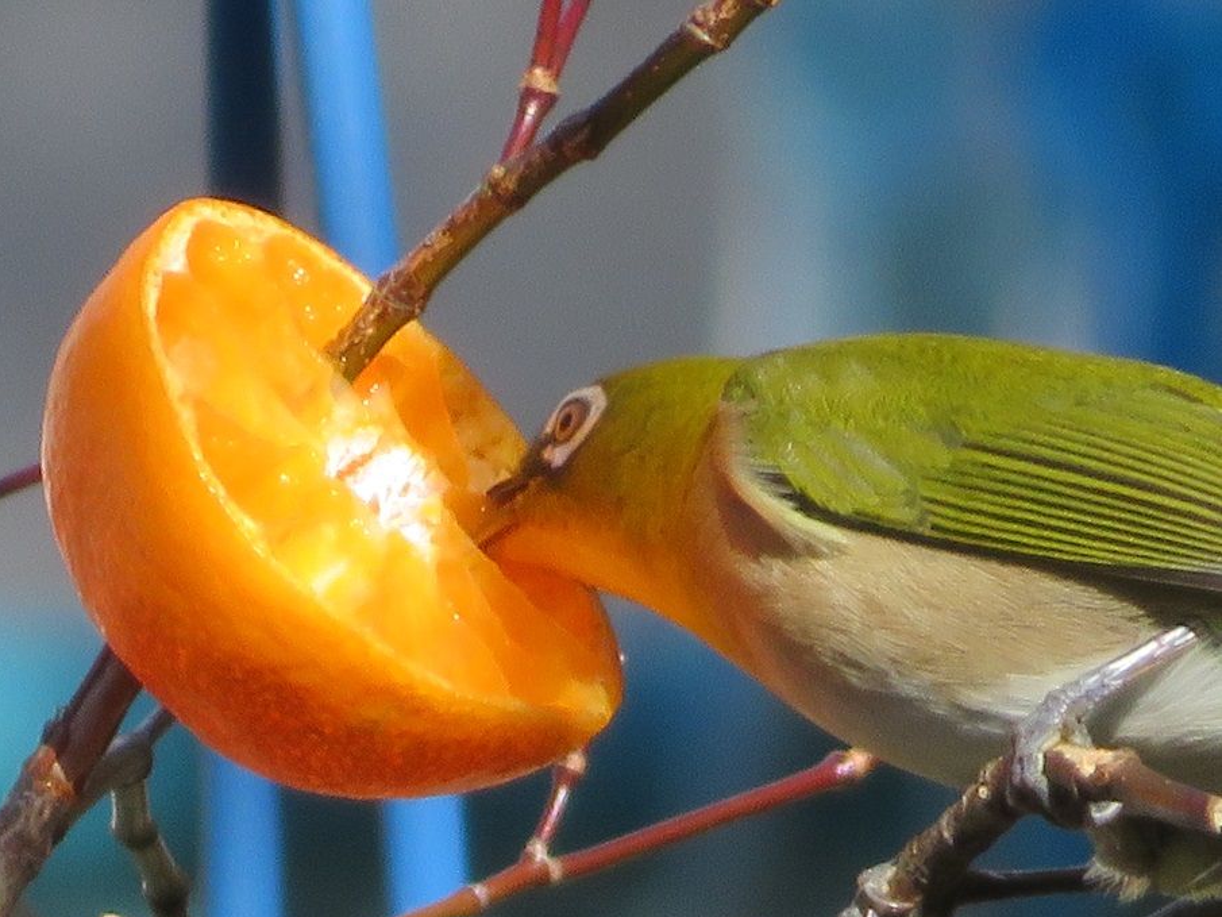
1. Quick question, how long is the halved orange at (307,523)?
Estimated 47 mm.
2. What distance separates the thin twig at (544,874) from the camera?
208 mm or so.
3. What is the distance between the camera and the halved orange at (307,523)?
Approximately 190 mm.
